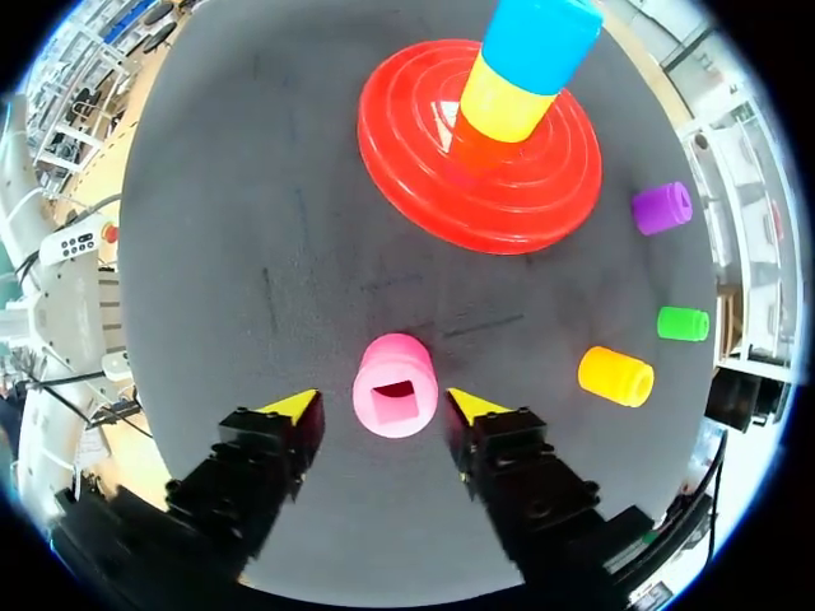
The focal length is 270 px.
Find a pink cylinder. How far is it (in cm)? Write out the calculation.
Position in the image: (403, 363)
Edge pixels: (354, 385), (437, 385)
Size in the image = 437 - 354 = 83 px
Physical size ~ 3.3 cm
Distance = focal length * physical size / size in the image = 270 * 3.3 / 83 = 10.7 cm
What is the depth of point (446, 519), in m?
0.155
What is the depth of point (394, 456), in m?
0.155
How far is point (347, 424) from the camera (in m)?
0.155
